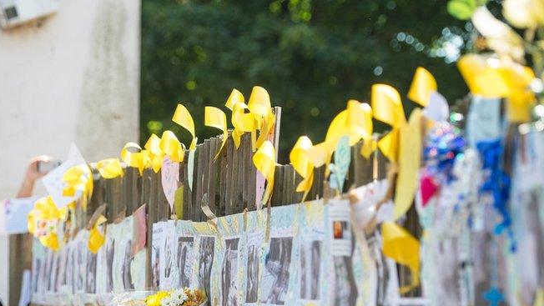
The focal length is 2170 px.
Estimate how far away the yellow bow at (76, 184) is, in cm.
1120.7
